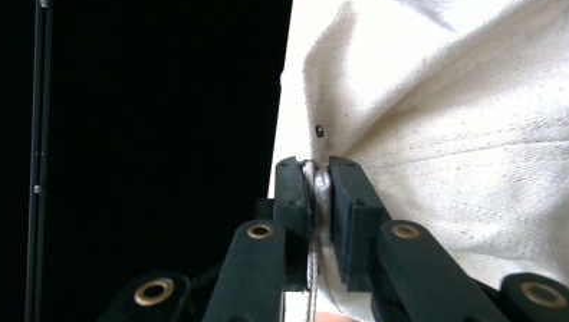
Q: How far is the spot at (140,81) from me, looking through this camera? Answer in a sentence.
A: Its depth is about 40 in.
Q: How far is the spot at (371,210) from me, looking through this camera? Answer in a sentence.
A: Its depth is about 3 in.
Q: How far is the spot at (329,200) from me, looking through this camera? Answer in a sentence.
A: Its depth is about 4 in.
